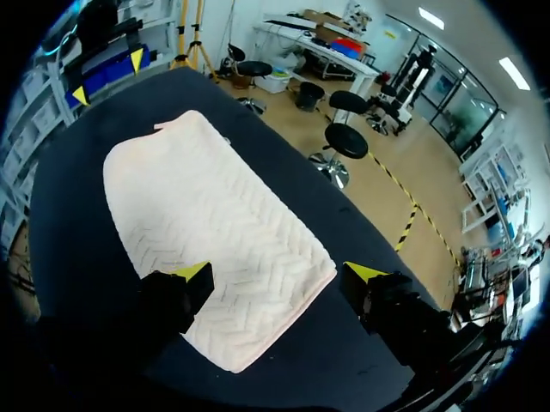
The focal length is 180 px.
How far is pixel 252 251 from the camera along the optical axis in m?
0.214

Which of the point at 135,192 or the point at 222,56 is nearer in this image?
the point at 135,192

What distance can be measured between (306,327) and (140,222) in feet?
0.811

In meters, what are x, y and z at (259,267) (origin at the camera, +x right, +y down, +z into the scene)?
(-0.024, 0.075, 0.205)

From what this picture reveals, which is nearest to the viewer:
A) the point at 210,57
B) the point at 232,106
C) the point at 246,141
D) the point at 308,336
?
the point at 308,336

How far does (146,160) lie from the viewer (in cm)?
21.7

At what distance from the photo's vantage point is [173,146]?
0.819ft

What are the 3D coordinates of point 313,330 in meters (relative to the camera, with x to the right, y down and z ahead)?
(0.042, 0.156, 0.182)

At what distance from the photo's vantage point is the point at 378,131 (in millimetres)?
1881

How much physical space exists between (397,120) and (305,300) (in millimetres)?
2579

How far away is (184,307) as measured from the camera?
64mm

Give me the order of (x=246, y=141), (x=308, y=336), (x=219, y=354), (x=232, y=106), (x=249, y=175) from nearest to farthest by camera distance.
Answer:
(x=219, y=354)
(x=308, y=336)
(x=249, y=175)
(x=246, y=141)
(x=232, y=106)

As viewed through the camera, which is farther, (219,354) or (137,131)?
(137,131)

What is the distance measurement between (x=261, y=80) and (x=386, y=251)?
6.570ft

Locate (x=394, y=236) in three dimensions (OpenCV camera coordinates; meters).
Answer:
(0.878, 0.244, 1.160)

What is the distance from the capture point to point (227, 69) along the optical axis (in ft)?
5.775

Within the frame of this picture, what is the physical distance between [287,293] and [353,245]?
12.4cm

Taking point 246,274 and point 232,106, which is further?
point 232,106

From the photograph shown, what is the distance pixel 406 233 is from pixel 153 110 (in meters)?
1.660

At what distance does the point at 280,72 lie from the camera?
1648 mm

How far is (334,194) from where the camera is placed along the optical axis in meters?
0.288

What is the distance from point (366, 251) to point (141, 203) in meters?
0.333

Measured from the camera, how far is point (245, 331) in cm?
16.5
